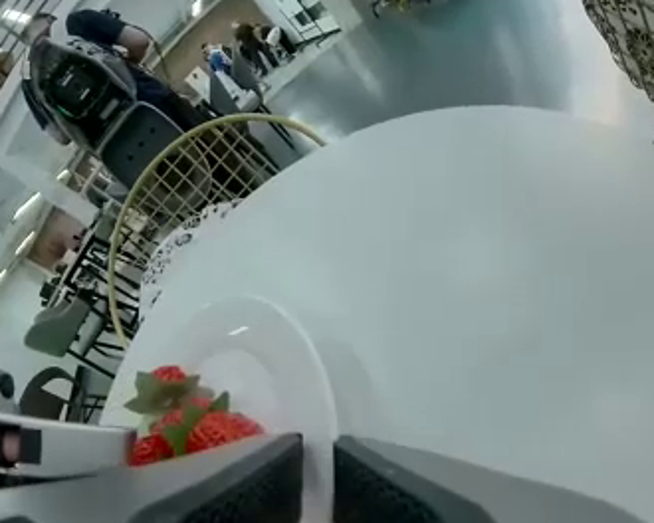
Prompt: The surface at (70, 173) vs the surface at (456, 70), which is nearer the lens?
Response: The nearer one is the surface at (456, 70).

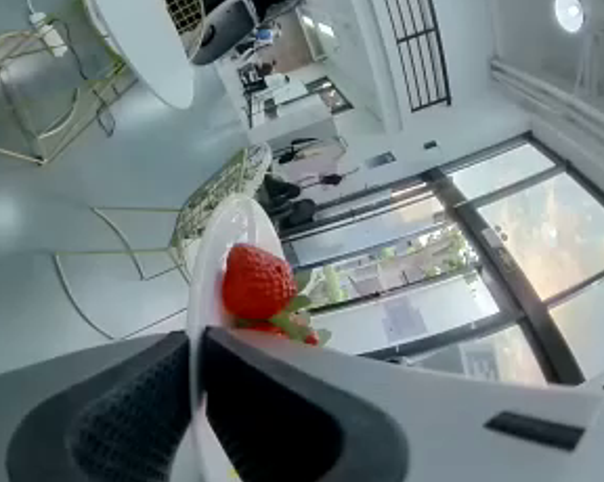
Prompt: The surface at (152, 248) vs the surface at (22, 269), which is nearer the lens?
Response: The nearer one is the surface at (22, 269).

